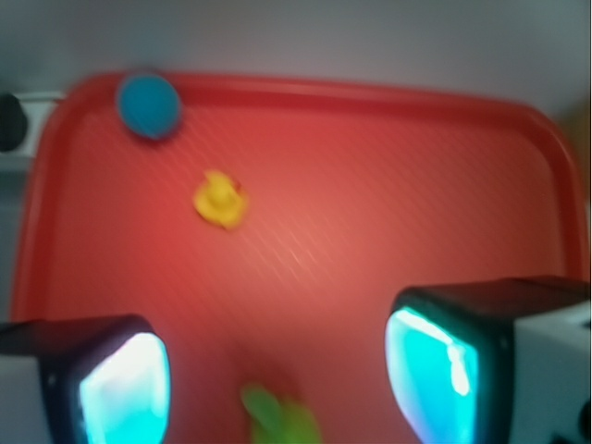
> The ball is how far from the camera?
Around 20.7 centimeters.
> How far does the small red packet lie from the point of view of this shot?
The camera can't see the small red packet from here.
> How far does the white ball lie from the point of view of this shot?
There isn't a white ball in this view.
